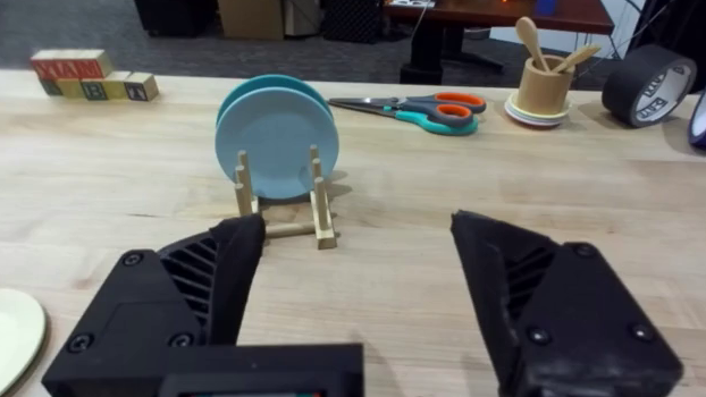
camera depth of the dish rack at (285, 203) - 425 mm
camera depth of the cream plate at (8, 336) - 309 mm
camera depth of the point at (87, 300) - 339 mm
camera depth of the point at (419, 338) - 311 mm
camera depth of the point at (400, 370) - 293 mm
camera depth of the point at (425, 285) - 349 mm
